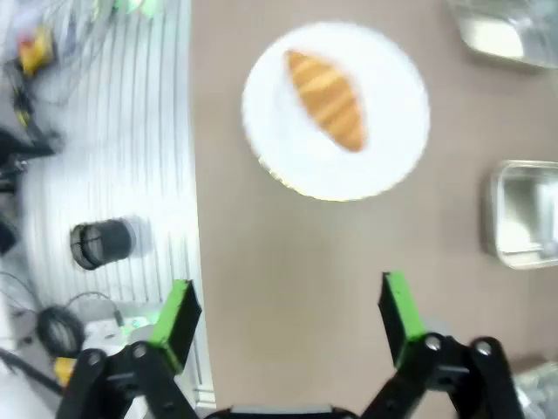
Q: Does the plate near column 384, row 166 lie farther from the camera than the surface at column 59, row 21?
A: no
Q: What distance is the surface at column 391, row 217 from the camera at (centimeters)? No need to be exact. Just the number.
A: 37
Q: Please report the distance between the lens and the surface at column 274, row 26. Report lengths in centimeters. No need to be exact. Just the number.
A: 37
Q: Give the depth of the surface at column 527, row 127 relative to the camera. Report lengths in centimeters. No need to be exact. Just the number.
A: 34
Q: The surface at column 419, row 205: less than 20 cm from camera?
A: no
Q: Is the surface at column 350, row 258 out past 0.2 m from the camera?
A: yes
